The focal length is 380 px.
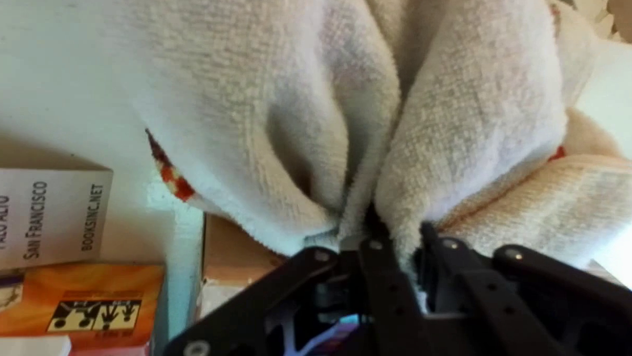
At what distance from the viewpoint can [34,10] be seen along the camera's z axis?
13.1 centimetres

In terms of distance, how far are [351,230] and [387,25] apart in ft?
0.253

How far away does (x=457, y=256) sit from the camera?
118 millimetres

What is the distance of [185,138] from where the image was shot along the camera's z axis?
128mm

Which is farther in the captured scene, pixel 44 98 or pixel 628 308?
pixel 44 98

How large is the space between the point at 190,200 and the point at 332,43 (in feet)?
0.300

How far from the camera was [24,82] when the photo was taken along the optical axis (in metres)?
0.141

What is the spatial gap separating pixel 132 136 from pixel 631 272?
0.343 m

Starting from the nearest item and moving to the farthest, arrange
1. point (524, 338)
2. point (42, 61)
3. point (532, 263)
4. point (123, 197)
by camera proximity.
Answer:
point (524, 338) < point (532, 263) < point (42, 61) < point (123, 197)

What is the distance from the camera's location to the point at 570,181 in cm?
14.3

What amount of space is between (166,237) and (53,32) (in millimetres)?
96

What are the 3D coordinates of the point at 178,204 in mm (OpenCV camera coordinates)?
(-63, 12, 180)

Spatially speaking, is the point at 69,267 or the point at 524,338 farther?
the point at 69,267

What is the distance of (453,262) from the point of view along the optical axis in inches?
4.45

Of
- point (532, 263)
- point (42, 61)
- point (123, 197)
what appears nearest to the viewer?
point (532, 263)

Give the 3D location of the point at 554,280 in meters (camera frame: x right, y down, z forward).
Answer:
(0.067, 0.029, 0.106)

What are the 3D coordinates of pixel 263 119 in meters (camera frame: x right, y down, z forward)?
(-0.017, -0.018, 0.123)

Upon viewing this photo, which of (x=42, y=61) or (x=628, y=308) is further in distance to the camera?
(x=42, y=61)

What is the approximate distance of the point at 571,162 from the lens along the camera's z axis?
14.7 centimetres

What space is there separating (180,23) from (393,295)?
0.304 ft

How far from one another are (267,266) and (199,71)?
8.8 cm

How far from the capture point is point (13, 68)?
0.453ft

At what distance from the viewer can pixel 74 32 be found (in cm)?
13.6
